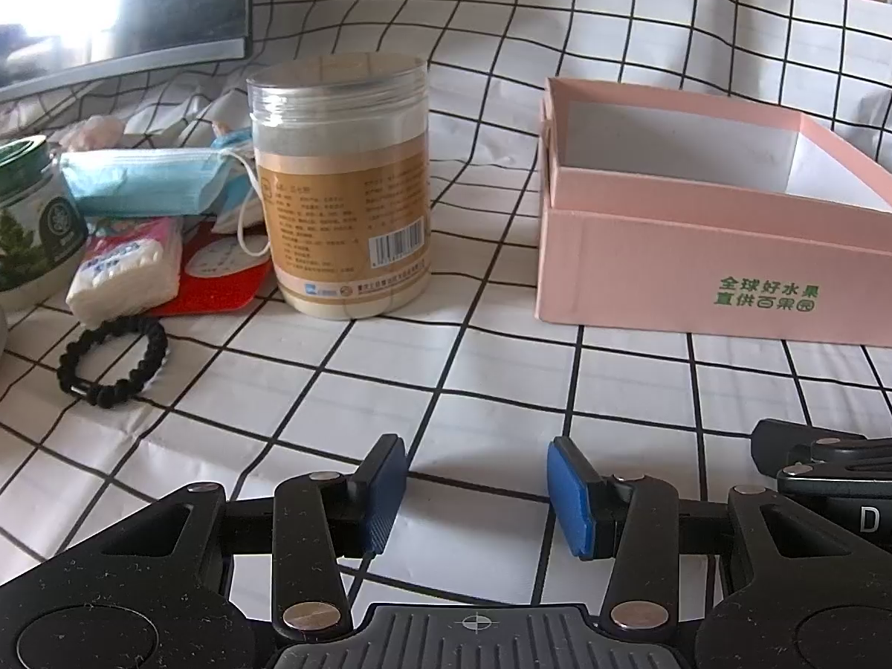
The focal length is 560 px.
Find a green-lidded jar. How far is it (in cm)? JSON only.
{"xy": [16, 220], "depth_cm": 20.1}
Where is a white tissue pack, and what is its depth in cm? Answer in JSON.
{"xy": [128, 268], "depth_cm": 20.1}
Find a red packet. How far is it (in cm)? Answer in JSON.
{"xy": [217, 276], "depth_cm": 23.5}
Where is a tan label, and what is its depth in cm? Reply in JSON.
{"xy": [343, 186], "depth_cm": 18.2}
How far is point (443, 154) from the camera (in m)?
0.367
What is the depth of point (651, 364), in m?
0.205
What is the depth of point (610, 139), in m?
0.350
